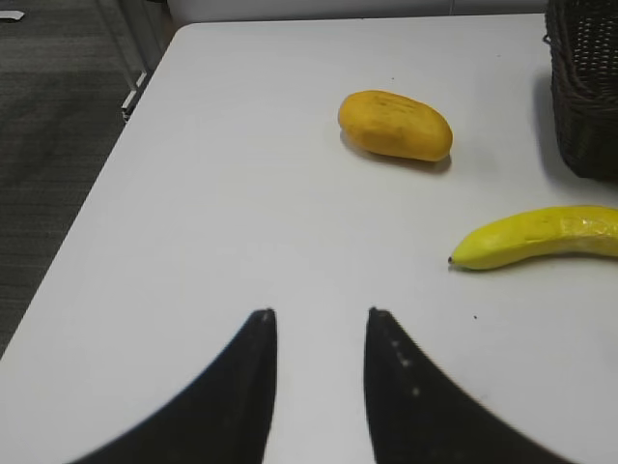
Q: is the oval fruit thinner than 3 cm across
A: no
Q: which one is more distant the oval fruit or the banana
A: oval fruit
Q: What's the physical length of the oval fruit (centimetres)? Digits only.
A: 10.3
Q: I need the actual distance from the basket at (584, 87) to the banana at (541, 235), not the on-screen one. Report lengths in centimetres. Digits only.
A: 11.6
